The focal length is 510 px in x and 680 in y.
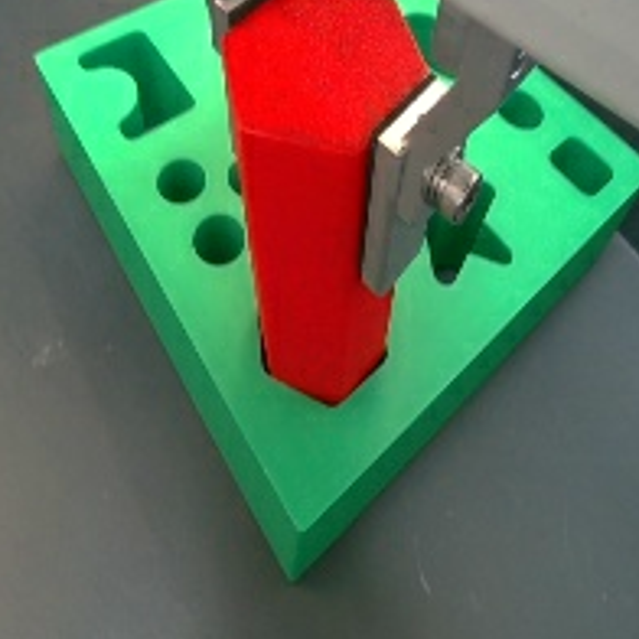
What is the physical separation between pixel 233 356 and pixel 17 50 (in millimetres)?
268

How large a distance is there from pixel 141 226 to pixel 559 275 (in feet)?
0.61

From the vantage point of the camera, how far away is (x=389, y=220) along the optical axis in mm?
123

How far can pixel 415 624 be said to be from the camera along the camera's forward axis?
20.5 centimetres

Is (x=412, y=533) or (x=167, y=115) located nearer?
(x=412, y=533)

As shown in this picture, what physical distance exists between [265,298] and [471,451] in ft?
0.42

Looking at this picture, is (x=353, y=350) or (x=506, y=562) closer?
(x=353, y=350)

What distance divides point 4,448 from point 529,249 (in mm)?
240

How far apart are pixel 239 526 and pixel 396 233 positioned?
130 millimetres

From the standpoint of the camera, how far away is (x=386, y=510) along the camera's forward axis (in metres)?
0.22

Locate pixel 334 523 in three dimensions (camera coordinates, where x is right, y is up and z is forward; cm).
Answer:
(0.5, -5.6, 19.0)

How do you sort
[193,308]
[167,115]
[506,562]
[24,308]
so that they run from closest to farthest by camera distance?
[193,308] < [506,562] < [24,308] < [167,115]

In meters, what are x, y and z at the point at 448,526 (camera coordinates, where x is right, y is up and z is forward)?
(0.055, -0.067, 0.223)

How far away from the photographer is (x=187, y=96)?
256 mm

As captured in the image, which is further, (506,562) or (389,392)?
(506,562)

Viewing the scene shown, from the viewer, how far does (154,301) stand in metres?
0.22

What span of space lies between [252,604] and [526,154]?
203 millimetres

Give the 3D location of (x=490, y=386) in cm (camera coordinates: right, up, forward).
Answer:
(8.4, -2.5, 25.6)

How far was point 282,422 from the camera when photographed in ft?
0.59

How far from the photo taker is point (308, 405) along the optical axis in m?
0.18

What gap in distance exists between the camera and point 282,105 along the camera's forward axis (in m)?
0.12

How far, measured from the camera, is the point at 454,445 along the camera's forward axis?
0.24 meters

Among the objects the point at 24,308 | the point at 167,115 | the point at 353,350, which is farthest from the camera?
the point at 167,115
